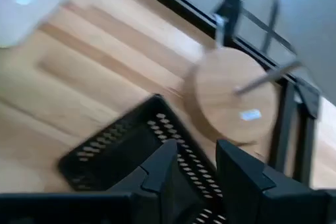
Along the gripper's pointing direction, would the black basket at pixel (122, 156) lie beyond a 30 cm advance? no
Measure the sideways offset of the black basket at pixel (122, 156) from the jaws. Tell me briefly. From here, 7.3 cm left.
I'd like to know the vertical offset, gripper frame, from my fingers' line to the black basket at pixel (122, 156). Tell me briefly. A correction of 7.8 cm down.
